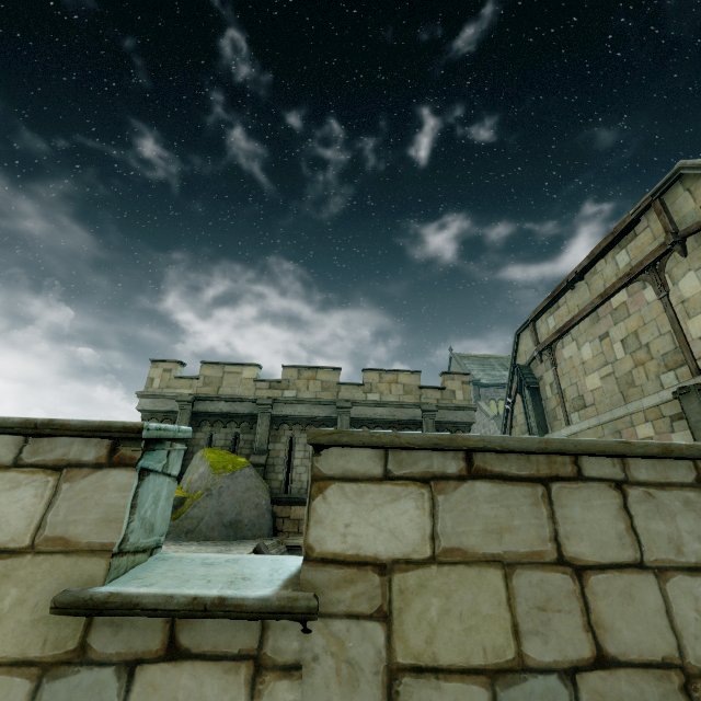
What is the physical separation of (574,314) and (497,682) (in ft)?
51.8

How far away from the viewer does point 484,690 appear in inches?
61.7

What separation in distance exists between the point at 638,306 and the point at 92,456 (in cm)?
1479

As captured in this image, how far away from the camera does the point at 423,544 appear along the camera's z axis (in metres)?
1.81

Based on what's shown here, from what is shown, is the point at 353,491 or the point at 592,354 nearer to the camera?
the point at 353,491

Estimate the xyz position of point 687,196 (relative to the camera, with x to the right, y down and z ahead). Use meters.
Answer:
(9.72, -4.44, 10.12)

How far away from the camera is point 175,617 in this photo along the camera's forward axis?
5.27 feet

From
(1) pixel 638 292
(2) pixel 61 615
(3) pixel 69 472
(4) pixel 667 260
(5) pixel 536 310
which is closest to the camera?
(2) pixel 61 615

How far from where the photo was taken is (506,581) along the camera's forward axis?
1758 millimetres

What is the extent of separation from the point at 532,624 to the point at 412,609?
58 cm

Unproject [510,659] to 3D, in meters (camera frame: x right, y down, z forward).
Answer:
(0.74, 1.43, 1.62)

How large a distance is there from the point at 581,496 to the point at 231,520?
1109 centimetres

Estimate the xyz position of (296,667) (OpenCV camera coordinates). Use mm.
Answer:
(-246, 1438, 1590)

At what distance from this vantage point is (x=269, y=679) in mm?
1552

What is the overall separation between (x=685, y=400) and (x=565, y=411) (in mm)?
5896

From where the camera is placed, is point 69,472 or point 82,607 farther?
point 69,472

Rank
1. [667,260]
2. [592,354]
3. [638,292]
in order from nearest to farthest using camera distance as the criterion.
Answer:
[667,260]
[638,292]
[592,354]

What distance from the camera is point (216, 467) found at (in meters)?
11.6

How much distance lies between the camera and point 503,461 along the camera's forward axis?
2.00m

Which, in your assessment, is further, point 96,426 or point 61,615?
point 96,426

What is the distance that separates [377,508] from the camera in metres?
1.87

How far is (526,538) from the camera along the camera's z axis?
6.02 ft

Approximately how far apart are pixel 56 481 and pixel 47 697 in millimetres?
906
